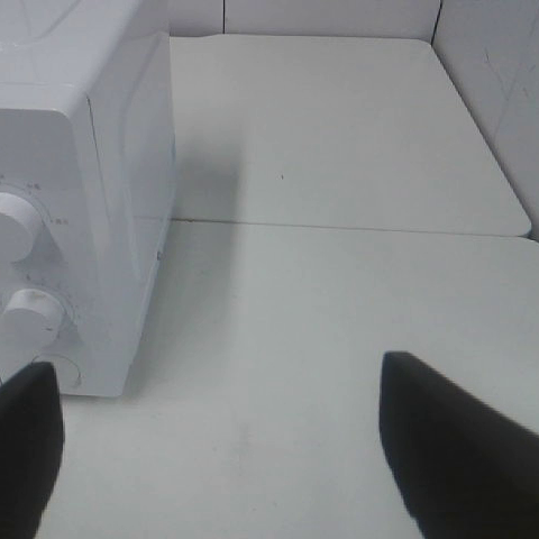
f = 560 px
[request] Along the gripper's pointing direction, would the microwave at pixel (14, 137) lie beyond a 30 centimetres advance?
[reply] No
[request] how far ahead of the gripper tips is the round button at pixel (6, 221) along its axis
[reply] 7 inches
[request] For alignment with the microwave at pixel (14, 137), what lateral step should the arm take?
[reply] Left: 4 inches
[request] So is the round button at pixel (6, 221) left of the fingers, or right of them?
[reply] Left
